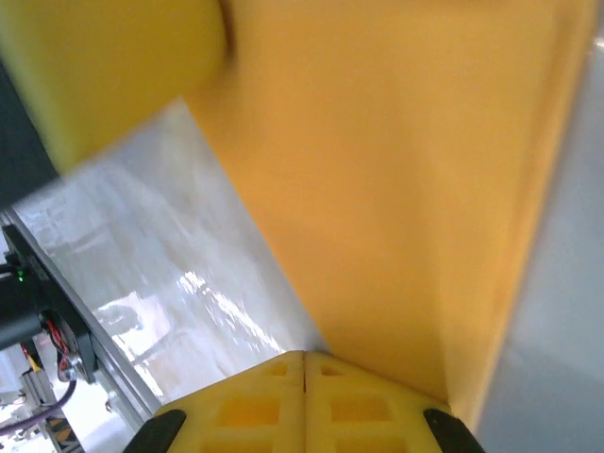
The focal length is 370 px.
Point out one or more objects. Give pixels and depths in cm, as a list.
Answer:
- glossy table (190, 256): 12.1 cm

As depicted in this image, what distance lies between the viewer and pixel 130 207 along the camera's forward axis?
14.3 centimetres

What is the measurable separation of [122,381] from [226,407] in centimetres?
23.9

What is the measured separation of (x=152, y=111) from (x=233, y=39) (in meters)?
0.024

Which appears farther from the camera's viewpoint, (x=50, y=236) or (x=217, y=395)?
(x=50, y=236)

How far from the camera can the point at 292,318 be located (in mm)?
93

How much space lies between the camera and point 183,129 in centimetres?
9.9

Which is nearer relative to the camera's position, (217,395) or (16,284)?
(217,395)

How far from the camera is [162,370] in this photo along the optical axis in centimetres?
18.4

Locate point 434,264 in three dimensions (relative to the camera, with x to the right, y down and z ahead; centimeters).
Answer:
(2.1, 0.6, 6.0)

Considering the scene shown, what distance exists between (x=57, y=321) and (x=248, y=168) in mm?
336

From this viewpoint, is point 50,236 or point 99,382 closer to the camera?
point 50,236

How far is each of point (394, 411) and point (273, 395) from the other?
0.022m

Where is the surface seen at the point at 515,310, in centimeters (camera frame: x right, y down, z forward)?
(3.1, 1.2, 5.3)

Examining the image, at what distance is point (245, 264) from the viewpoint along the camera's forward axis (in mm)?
99

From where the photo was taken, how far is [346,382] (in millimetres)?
73

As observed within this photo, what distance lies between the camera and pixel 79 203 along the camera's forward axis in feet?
0.620

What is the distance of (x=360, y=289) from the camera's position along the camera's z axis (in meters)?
0.073
